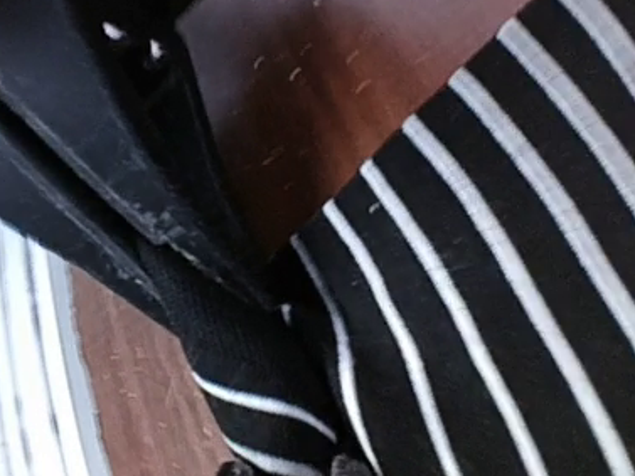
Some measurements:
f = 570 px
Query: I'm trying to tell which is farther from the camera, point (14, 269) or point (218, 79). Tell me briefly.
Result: As for point (14, 269) and point (218, 79), the farther away is point (14, 269).
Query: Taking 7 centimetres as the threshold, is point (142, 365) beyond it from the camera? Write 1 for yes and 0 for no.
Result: 1
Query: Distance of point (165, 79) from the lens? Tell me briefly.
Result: The camera sees point (165, 79) at a depth of 12.4 centimetres.
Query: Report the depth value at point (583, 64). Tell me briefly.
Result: Point (583, 64) appears at a camera distance of 9.0 centimetres.
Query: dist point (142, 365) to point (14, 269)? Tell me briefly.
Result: From point (142, 365) to point (14, 269) it is 11.1 centimetres.
